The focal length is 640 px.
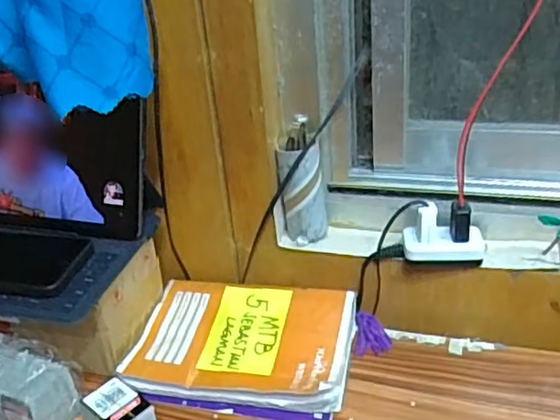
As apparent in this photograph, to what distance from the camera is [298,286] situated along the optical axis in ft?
2.182

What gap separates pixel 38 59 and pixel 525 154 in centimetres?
49.6

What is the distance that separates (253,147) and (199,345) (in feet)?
0.650

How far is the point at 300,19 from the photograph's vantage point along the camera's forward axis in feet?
1.898

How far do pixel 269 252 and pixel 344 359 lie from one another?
135 millimetres

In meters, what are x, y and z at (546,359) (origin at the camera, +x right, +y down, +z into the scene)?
(0.239, 0.135, 0.585)

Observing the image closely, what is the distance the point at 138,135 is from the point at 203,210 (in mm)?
116

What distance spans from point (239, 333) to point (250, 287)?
0.070 m

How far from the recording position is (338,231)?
2.168 ft

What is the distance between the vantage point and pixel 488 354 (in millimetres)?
601

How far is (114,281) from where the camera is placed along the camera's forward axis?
1.899 feet

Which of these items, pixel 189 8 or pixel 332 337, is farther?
pixel 332 337

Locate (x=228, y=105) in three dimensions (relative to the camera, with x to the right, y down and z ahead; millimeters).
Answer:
(-48, -96, 588)

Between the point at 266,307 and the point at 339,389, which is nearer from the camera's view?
the point at 339,389

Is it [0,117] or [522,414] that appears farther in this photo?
[0,117]

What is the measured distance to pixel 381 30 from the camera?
1.949 ft

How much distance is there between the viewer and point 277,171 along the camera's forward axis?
61.9cm

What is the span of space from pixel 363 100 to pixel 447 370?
0.935ft

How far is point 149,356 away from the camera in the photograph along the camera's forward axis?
60.6cm

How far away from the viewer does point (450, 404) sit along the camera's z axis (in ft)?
1.815

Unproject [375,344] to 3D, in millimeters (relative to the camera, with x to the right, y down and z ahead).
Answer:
(91, 128, 614)
